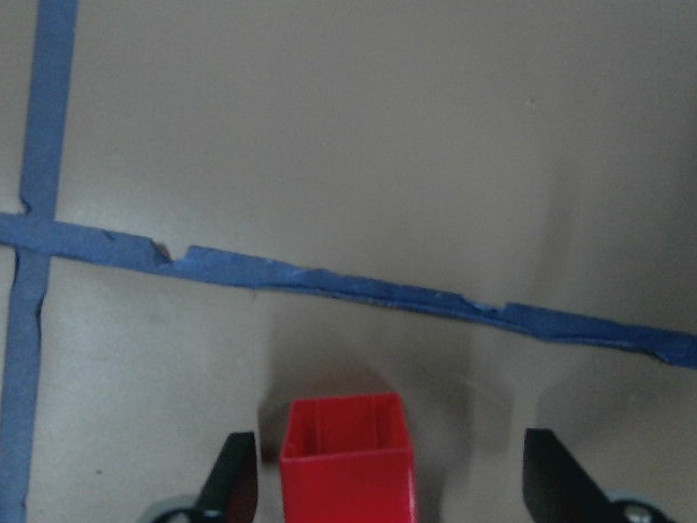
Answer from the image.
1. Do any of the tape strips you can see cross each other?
Yes, two strips cross.
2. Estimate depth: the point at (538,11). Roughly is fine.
138 mm
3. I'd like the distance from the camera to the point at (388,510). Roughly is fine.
123 mm
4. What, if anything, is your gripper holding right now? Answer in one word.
Nothing
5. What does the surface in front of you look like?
It is a plain, greyish-beige flat surface marked with strips of blue tape.
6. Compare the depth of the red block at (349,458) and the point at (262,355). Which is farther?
The point at (262,355)
